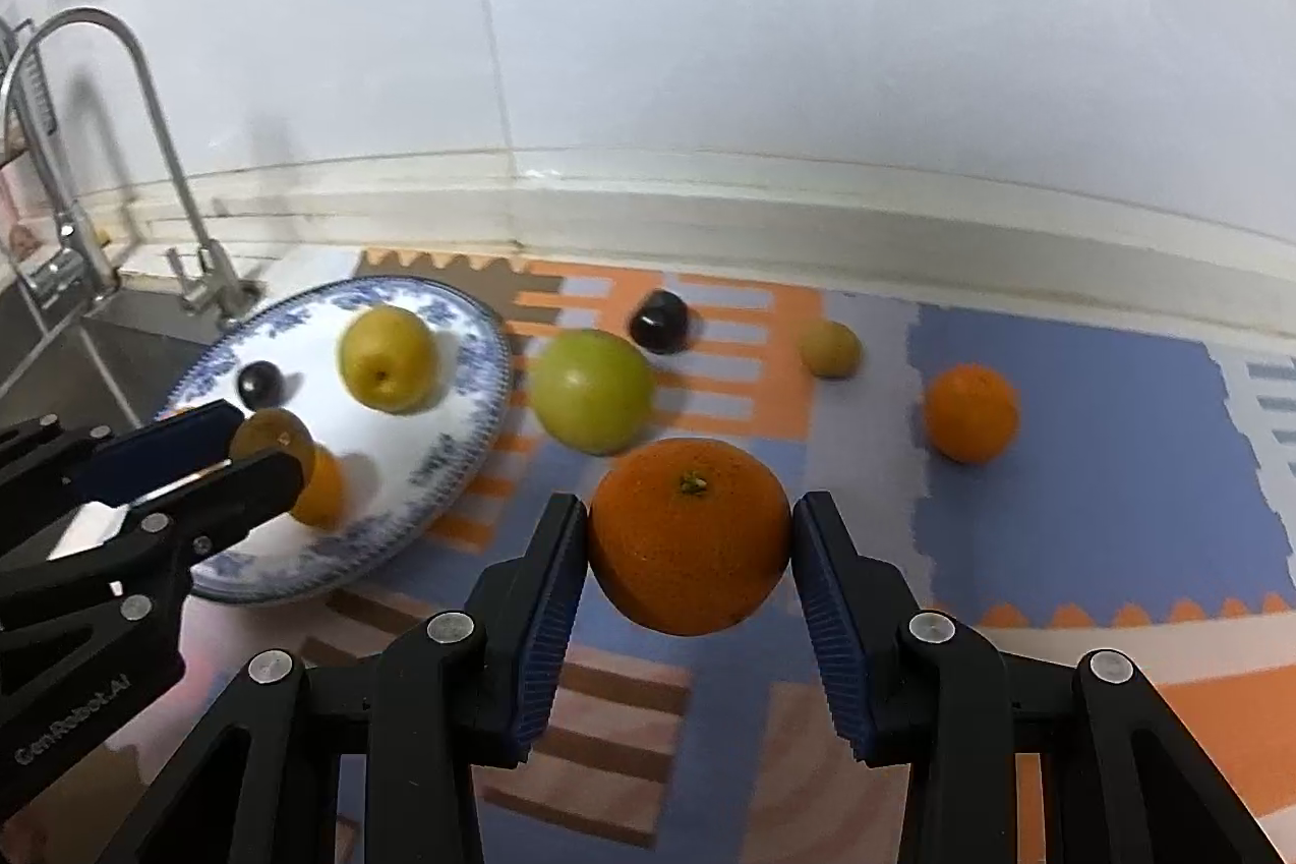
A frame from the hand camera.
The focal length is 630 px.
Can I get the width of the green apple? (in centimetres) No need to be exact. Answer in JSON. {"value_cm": 5}
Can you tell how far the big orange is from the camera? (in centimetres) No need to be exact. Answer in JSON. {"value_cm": 10}
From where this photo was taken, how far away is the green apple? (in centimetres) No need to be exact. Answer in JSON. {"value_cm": 23}
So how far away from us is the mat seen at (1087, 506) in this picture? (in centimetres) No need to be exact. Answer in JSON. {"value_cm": 21}
